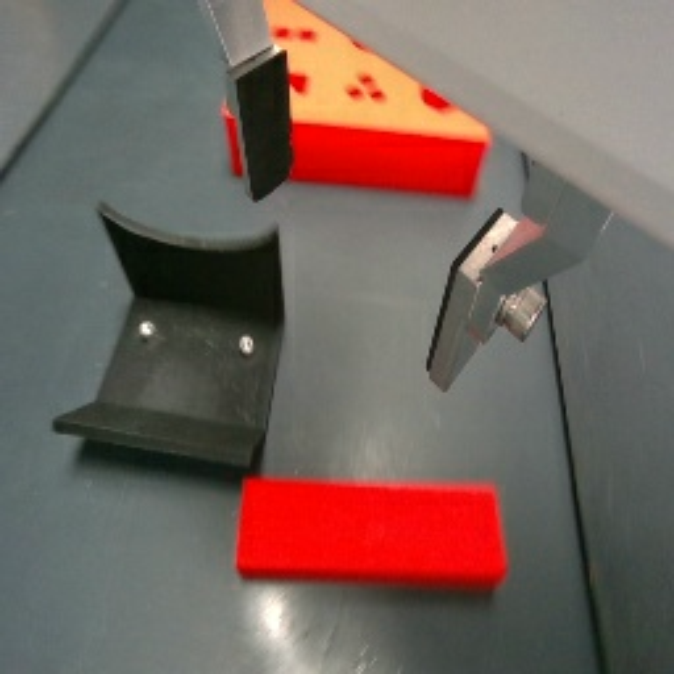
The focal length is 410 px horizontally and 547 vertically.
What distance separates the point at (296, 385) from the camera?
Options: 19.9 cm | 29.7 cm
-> 29.7 cm
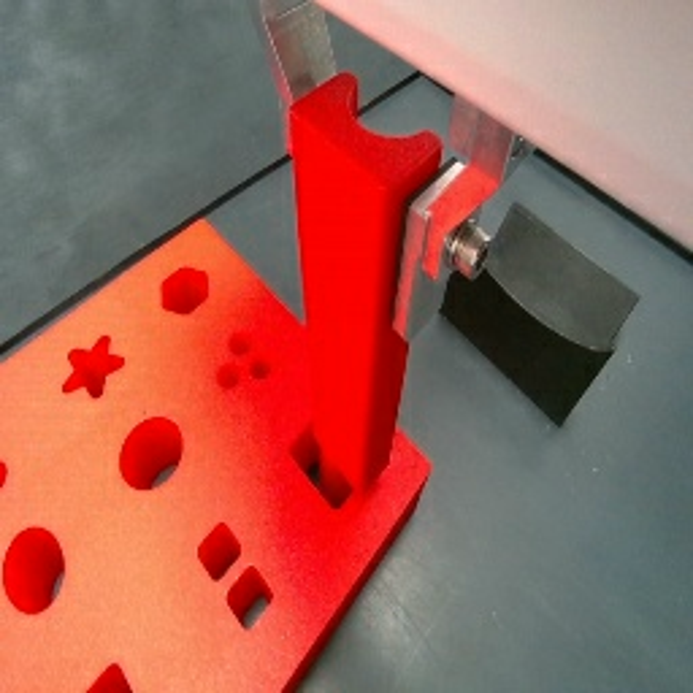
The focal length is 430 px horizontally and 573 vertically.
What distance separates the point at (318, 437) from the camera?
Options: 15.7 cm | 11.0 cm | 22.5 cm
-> 22.5 cm
